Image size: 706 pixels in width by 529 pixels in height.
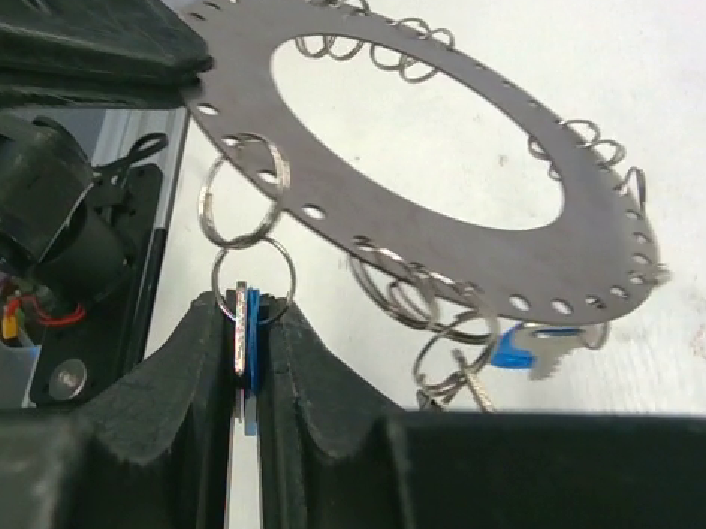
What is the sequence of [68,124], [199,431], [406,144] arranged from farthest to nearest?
[68,124] > [406,144] > [199,431]

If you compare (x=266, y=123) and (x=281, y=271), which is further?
(x=281, y=271)

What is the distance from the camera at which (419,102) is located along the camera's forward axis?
0.474 metres

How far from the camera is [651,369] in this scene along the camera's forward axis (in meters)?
0.336

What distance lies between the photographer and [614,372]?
339 mm

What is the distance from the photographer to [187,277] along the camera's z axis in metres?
0.451

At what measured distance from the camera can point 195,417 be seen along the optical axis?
0.079m

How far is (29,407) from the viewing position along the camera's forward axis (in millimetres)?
430

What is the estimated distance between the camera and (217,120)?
133 mm

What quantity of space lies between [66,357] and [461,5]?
0.400 meters

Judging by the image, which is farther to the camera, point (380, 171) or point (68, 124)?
point (68, 124)

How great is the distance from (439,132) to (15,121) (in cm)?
27.5

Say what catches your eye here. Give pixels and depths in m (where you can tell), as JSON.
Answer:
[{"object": "keyring", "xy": [437, 195]}, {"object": "blue-headed key", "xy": [253, 339], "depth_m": 0.117}]

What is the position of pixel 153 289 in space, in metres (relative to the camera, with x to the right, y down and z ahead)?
(-0.143, 0.018, 0.451)

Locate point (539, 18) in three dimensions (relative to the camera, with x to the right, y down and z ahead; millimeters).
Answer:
(133, -178, 482)

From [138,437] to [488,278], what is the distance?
3.35 inches

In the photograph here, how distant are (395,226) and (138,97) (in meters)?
0.063

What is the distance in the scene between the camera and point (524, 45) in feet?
1.551
